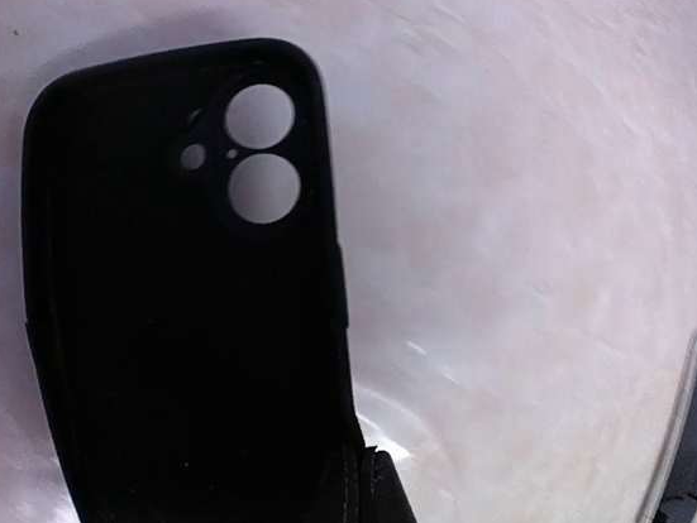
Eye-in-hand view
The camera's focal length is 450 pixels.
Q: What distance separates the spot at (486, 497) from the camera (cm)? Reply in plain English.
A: The spot at (486, 497) lies at roughly 16.2 cm from the camera.
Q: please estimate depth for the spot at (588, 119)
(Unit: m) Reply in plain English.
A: In camera coordinates, the spot at (588, 119) has a depth of 0.184 m.
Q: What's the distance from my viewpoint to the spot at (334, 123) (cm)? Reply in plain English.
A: The camera is separated from the spot at (334, 123) by 13.0 cm.
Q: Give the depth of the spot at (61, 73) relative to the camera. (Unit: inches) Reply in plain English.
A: The distance between the lens and the spot at (61, 73) is 3.8 in.
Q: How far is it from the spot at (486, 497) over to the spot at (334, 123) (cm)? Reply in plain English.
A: The distance separating the spot at (486, 497) and the spot at (334, 123) is roughly 15.6 cm.
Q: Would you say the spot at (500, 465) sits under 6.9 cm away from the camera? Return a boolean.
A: false
